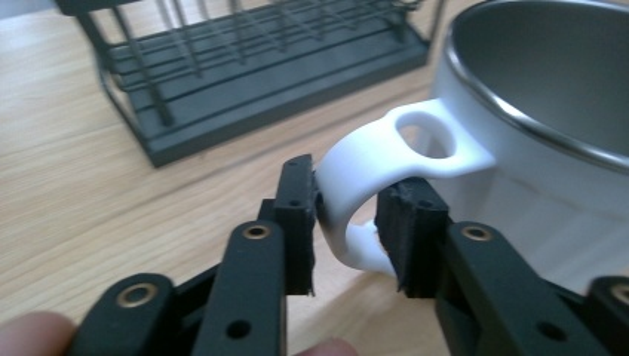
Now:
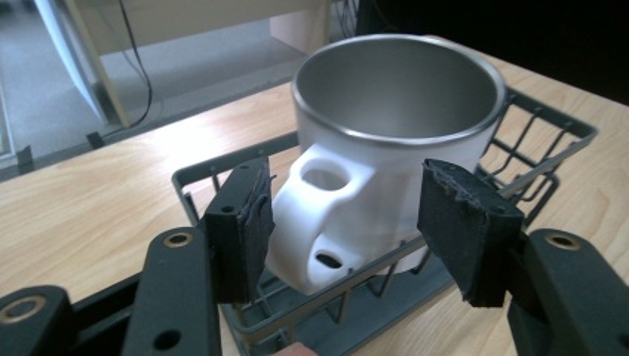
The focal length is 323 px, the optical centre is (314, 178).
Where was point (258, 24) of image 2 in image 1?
out of view
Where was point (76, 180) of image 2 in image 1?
[45, 22]
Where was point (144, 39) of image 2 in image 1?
out of view
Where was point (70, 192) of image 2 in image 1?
[38, 29]
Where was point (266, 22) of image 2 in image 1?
out of view
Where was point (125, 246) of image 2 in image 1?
[69, 61]
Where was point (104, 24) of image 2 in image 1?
out of view
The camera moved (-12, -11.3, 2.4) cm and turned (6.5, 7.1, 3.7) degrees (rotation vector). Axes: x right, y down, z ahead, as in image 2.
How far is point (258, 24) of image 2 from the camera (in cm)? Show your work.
Same point in image 1: out of view, so can't triangulate
Depth by eye ≈ 252.4 cm
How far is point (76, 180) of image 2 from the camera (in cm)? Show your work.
Same point in image 1: (45, 22)
Lens distortion: small
With the camera's turn undone = (45, 22) rotated by (-6.5, -7.1, -3.7) degrees = (-25, 69)
Parallax in y = 69 - 180 = -111 px
Pixels from centre = 69 - 178 = -109 px
Depth = (focal length · move down - pixels from centre · move ahead) / parallax = (323 · (-11.3) - (-109) · 2.4) / (-111) = (-3649.9 - (-261.6)) / (-111) = -3388.3 / (-111) = 30.5 cm
